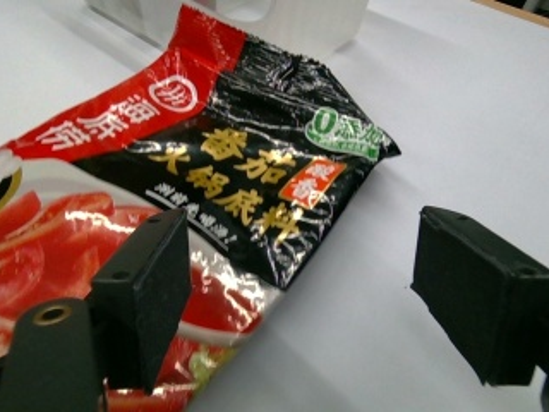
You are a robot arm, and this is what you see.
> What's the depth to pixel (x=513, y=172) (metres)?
It's about 0.211 m away.
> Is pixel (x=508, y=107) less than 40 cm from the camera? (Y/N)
Y
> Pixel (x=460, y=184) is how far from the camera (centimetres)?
I'd say 20.3 cm.
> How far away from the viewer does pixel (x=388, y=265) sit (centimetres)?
That's 16.9 cm.
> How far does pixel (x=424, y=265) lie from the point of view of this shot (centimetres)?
Depth: 9.3 cm.
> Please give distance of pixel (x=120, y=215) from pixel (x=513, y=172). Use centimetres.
20.7 cm or so.
